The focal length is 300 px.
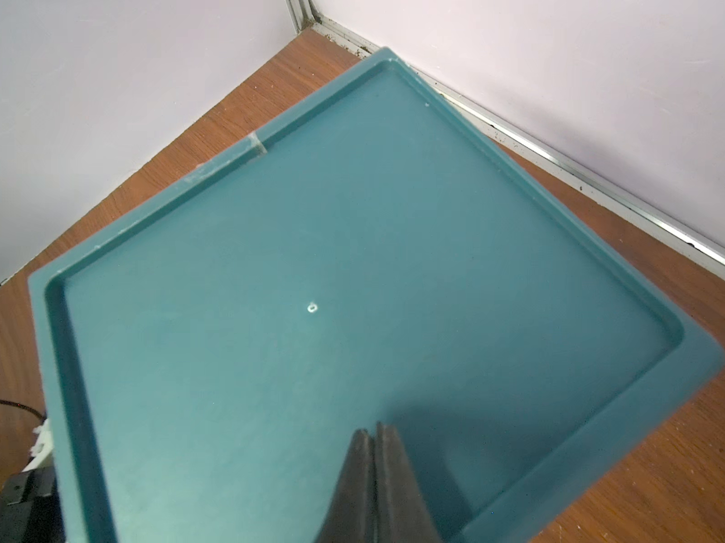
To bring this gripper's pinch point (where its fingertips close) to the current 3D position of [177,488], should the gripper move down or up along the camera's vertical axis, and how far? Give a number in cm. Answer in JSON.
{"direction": "down", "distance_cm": 2.0}

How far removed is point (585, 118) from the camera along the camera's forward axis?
0.315 meters

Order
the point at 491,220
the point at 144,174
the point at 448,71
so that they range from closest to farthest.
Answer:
the point at 491,220 < the point at 448,71 < the point at 144,174

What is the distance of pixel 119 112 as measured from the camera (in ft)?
1.498

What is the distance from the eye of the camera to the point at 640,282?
110 mm

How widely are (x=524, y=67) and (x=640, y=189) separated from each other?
6.80 inches

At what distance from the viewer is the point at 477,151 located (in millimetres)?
142

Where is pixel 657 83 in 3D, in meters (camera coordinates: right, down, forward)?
(0.243, -0.145, 0.254)

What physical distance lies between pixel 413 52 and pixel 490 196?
0.379 m

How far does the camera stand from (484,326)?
0.377 feet

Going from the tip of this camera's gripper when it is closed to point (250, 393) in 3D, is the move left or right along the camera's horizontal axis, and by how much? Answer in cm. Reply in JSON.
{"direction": "left", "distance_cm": 4.6}

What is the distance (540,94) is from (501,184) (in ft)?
0.901

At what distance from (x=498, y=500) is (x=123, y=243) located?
0.606ft

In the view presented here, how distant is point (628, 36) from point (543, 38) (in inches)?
2.69

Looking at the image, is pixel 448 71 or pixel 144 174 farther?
pixel 144 174

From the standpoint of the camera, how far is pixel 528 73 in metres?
0.324

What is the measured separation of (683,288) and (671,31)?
22.9cm

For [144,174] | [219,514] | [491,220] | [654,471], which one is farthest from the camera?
[144,174]

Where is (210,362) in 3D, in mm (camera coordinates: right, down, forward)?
(-61, 34, 120)

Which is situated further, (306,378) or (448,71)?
(448,71)

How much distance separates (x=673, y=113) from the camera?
26.0 cm

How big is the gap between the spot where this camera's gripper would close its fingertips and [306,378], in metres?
0.034

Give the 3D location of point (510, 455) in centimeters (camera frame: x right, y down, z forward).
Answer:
(4.8, 5.6, 9.9)

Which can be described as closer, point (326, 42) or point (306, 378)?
point (306, 378)

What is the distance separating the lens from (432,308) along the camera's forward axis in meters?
0.120

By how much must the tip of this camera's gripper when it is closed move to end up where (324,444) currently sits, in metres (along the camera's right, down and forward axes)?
(-0.017, 0.005, 0.012)

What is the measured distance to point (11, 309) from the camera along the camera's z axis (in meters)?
0.433
